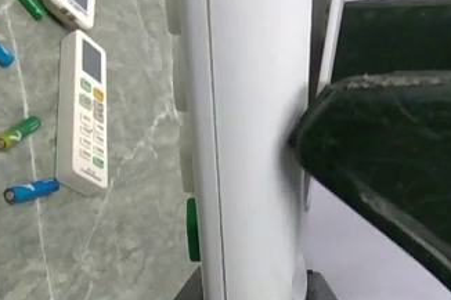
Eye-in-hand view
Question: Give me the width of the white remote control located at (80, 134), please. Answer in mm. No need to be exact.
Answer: approx. 39 mm

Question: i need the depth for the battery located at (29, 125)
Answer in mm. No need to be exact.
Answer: approx. 379 mm

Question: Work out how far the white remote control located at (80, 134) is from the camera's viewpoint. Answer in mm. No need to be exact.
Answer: approx. 411 mm

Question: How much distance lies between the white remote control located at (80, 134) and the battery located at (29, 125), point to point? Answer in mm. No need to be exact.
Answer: approx. 40 mm

